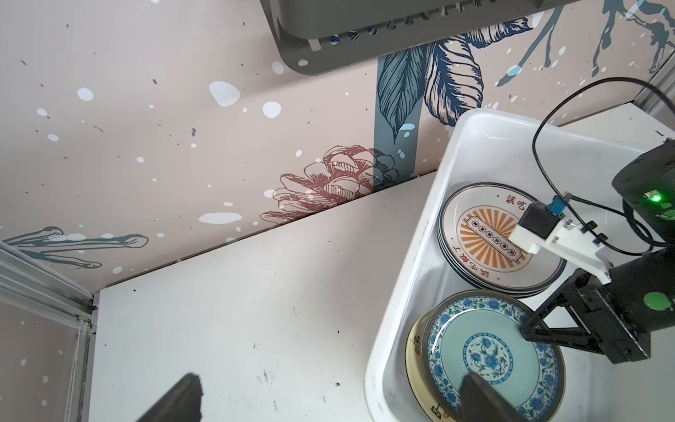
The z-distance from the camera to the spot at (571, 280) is 307 millimetres.
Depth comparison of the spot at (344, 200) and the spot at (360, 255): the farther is the spot at (344, 200).
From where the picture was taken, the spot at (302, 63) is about 198 millimetres away.
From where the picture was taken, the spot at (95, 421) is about 361 millimetres away.
